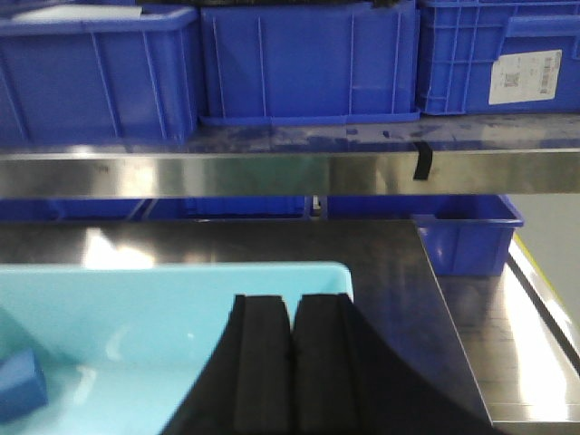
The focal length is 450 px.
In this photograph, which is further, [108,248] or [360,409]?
[108,248]

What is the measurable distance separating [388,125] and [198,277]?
43.7 cm

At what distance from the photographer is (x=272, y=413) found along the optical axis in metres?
0.076

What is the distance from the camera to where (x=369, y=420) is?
70 millimetres

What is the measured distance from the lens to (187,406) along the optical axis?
0.077 meters

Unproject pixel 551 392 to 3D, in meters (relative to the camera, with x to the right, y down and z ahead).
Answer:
(0.482, 0.349, 0.826)

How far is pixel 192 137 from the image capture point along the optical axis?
65.1 centimetres

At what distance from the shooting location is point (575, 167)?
53.6cm

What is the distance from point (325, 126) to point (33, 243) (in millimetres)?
440

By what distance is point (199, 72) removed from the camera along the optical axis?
0.683 m

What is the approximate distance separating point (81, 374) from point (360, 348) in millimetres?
382

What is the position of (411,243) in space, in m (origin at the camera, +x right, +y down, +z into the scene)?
(0.151, 0.049, 0.551)

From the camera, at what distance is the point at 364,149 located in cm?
55.8

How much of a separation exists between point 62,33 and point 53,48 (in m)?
0.029

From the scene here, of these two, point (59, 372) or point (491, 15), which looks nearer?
point (59, 372)

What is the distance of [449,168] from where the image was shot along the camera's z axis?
1.788ft

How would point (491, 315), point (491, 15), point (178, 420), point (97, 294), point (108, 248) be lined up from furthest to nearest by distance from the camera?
point (491, 315) → point (491, 15) → point (108, 248) → point (97, 294) → point (178, 420)

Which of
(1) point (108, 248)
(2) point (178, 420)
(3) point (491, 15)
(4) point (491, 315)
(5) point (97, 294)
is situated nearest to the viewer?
(2) point (178, 420)

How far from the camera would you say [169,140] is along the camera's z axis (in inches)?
24.73

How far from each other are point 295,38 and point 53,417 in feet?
1.804

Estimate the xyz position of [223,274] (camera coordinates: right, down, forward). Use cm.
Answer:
(-5.3, 5.7, 36.1)

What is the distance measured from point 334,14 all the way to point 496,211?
0.721 metres

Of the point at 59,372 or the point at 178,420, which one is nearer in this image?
the point at 178,420
